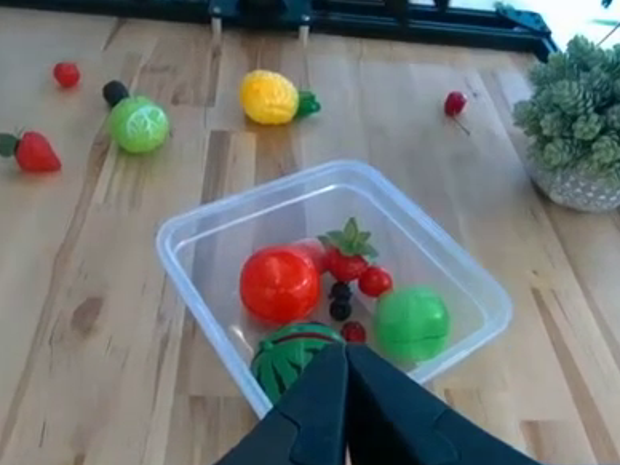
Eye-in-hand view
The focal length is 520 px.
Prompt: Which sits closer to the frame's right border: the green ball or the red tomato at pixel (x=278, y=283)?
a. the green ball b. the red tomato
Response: a

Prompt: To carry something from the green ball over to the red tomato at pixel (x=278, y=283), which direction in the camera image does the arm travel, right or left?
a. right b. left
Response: b

